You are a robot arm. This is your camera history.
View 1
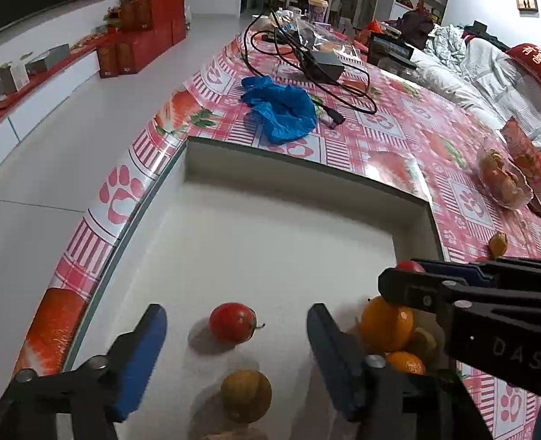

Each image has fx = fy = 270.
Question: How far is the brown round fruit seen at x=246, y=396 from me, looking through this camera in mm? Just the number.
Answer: 101

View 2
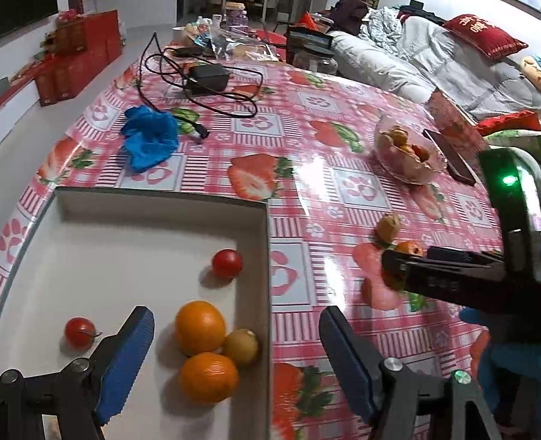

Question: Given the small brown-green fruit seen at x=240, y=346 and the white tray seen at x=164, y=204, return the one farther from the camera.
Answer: white tray

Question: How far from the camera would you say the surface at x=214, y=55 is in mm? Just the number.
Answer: 789

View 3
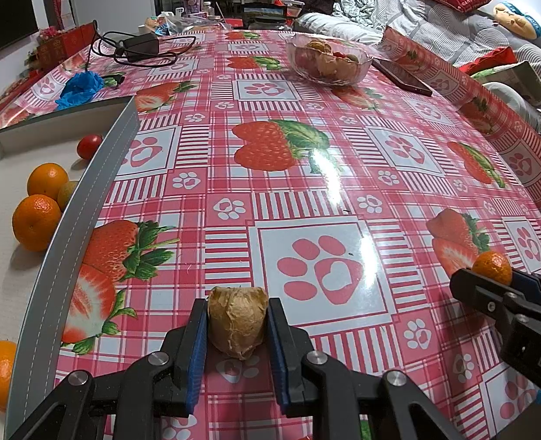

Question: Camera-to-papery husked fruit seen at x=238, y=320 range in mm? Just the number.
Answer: 96

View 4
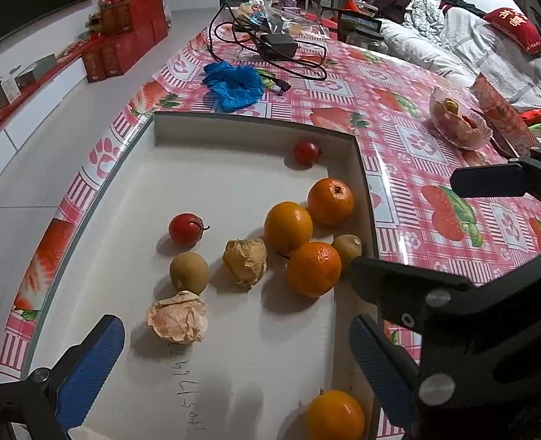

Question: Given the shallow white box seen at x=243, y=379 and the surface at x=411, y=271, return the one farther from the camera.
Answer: shallow white box seen at x=243, y=379

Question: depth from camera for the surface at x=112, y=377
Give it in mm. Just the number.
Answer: 127

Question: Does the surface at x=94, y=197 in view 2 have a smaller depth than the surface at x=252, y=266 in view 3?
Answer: No

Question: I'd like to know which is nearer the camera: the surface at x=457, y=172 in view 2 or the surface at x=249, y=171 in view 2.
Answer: surface at x=249, y=171 in view 2

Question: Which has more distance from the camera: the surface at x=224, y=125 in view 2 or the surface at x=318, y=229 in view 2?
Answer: surface at x=224, y=125 in view 2

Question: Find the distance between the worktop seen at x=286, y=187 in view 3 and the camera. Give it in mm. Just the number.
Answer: 185

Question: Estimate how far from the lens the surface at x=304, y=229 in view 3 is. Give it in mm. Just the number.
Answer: 161

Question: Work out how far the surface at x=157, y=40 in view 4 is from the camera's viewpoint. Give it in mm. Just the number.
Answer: 2083

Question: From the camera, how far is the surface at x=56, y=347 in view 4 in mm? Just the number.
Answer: 124

